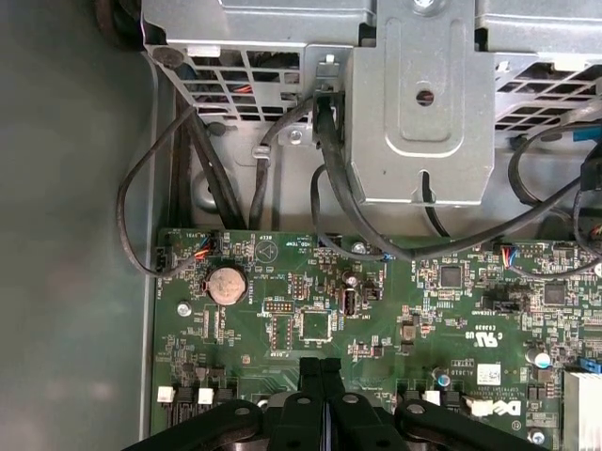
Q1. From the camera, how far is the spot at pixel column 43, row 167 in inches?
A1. 4.5 inches

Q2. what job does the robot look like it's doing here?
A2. It seems to be working inside an opened computer, possibly to service or disassemble it.

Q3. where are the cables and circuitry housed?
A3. inside an open metal computer chassis

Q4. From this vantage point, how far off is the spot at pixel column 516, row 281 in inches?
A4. 8.1 inches

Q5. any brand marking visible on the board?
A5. Yes, a white DELL logo is printed near the lower right of the board.

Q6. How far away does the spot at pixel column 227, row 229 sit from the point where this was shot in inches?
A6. 8.1 inches

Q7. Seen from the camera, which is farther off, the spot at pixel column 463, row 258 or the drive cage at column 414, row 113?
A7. The spot at pixel column 463, row 258

